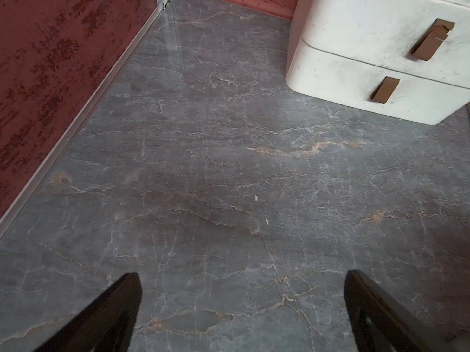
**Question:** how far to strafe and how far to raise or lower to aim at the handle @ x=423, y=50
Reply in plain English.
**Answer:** You point straight at the handle @ x=423, y=50 after moving 0.208 metres to the right and 0.083 metres up.

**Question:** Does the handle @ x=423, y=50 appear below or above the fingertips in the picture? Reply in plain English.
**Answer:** The handle @ x=423, y=50 appears above the fingertips in the picture.

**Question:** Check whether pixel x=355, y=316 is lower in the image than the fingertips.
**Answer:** Yes.

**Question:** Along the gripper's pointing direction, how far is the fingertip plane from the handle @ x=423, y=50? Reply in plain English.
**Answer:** The axial distance from the jaws to the handle @ x=423, y=50 is 0.210 metres.

